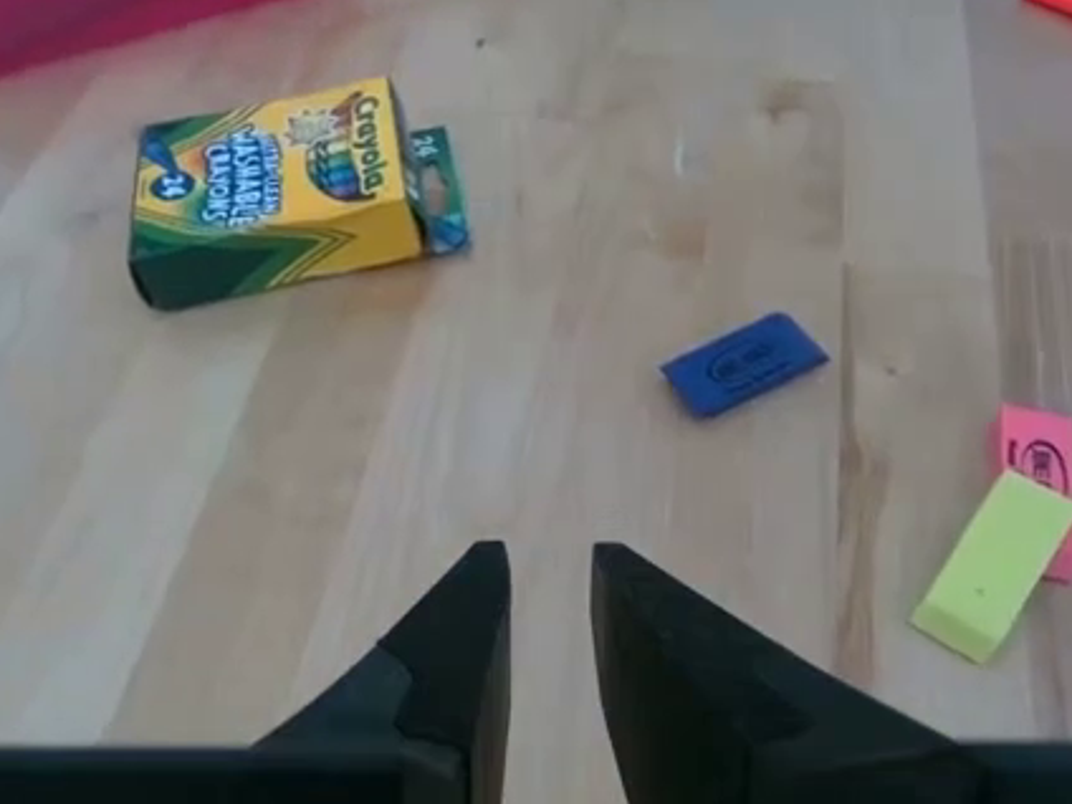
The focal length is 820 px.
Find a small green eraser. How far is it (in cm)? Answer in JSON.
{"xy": [967, 613], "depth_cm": 20.4}
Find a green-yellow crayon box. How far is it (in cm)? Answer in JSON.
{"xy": [294, 190], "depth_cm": 28.3}
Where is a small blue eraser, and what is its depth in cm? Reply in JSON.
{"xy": [731, 370], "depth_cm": 25.1}
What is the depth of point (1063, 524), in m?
0.21
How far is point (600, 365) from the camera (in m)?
0.26
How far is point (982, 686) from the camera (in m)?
0.20
